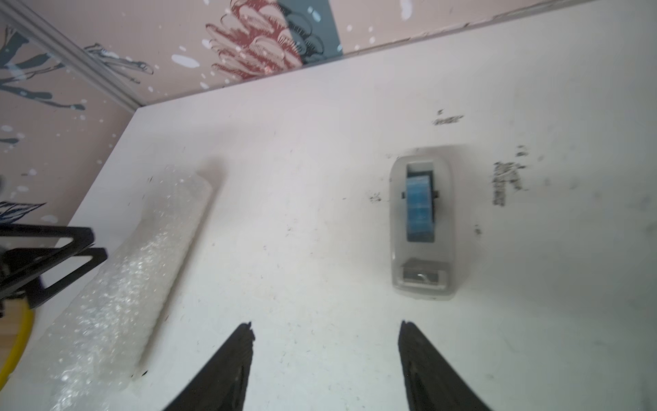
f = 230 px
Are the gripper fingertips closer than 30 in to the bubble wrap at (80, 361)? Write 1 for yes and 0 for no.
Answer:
1
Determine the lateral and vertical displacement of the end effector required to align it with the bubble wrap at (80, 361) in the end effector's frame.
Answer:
10.8 in to the left and 6.8 in down
